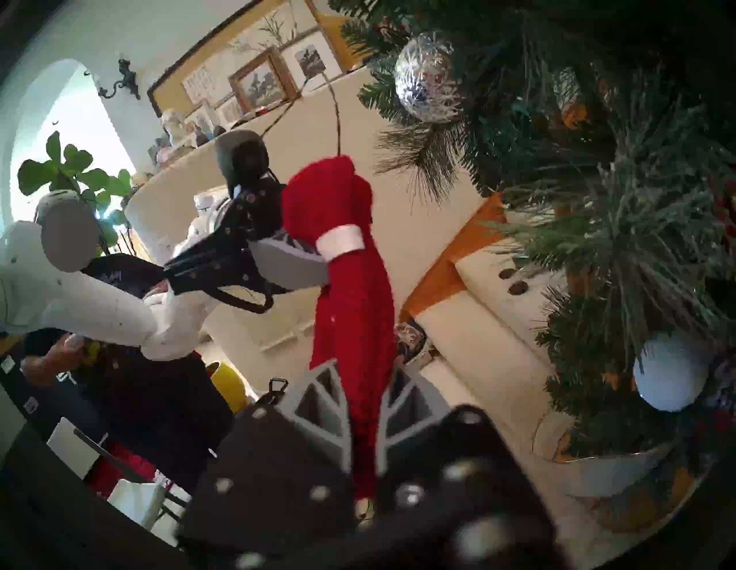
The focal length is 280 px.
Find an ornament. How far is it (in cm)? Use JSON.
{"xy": [427, 94], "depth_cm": 20.8}
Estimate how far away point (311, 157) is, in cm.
136.0
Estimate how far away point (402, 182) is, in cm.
144.6
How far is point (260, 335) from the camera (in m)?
1.571
